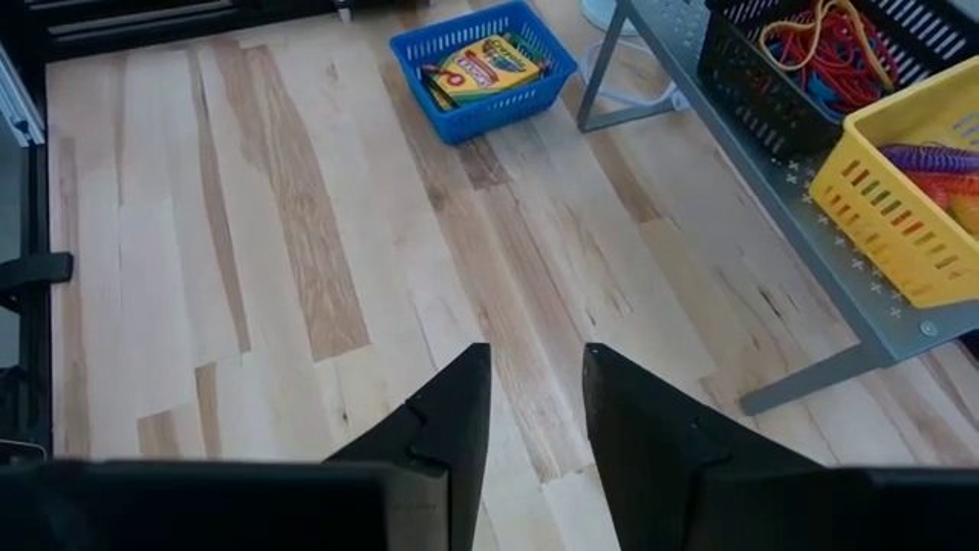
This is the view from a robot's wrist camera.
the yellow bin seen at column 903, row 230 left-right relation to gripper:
right
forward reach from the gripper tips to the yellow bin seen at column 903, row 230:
6.2 inches
